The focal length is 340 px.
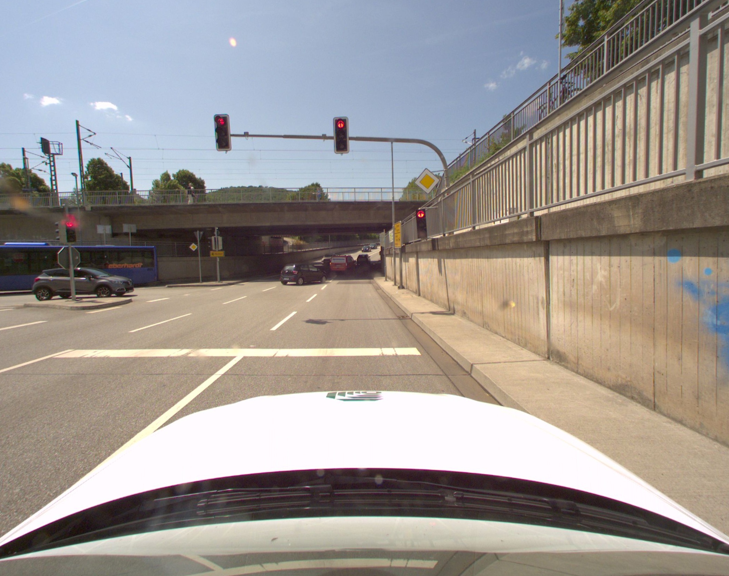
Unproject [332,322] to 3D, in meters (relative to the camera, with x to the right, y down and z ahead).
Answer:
(-0.84, 0.87, 8.77)

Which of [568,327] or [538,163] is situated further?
[538,163]

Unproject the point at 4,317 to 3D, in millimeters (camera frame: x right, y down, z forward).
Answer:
(-11389, 926, 10222)

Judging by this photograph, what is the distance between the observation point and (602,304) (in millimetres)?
3734

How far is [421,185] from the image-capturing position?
10435 mm

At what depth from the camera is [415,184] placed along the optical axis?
10.1 m

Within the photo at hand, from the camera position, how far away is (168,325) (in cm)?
842

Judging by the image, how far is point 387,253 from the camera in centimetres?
2467

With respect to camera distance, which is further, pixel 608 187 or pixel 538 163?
pixel 538 163

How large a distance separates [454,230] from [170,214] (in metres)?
27.2

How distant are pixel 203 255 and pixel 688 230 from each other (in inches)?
1599

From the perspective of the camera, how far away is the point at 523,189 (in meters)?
5.22

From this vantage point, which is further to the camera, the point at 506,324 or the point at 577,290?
the point at 506,324

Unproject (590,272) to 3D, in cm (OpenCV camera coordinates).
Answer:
(249, -18, 386)

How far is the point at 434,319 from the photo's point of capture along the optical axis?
27.1 feet

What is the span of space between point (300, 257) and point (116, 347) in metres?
51.8

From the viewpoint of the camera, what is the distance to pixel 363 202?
28979 millimetres

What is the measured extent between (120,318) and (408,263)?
38.2ft

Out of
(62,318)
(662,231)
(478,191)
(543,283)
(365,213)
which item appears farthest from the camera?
(365,213)

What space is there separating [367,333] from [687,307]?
5235mm

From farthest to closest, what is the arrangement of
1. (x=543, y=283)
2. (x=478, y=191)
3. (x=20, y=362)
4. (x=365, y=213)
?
(x=365, y=213), (x=478, y=191), (x=20, y=362), (x=543, y=283)

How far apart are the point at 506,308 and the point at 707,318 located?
3.34 meters

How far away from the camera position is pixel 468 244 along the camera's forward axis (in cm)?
725
